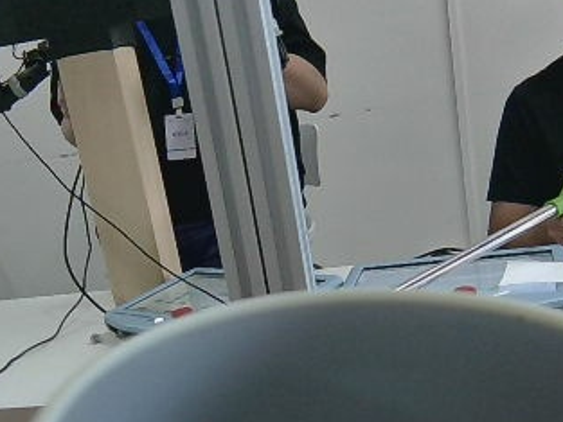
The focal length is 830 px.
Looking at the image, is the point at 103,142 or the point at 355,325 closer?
the point at 355,325

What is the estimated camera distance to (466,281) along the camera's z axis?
3.416 feet

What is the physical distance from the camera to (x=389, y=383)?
13.6cm

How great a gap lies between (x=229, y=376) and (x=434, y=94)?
236.1 cm

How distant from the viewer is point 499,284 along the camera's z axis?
40.17 inches

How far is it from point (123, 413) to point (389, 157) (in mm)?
2397

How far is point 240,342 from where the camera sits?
133 mm

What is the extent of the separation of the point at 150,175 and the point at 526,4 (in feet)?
4.67

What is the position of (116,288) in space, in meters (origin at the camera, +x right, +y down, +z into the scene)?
(-0.265, 0.124, 1.325)

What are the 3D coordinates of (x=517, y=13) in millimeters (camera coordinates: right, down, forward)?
(641, -535, 2339)

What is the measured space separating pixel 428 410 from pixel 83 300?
1.33 meters

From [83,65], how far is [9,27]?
0.12 meters

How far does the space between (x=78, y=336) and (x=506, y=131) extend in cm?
82.3

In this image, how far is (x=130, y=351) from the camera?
0.409 ft

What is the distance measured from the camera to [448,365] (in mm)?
133

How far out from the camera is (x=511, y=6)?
233.6 cm

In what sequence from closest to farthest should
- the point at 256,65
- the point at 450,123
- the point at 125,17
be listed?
1. the point at 256,65
2. the point at 125,17
3. the point at 450,123

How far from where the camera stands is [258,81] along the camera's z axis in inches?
22.44

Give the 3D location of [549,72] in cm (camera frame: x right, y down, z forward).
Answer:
(46.5, -23.8, 148.1)

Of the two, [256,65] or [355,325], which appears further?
[256,65]

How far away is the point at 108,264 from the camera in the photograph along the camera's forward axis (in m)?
1.32

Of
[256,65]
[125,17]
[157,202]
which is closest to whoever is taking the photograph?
[256,65]

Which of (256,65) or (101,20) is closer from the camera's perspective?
(256,65)
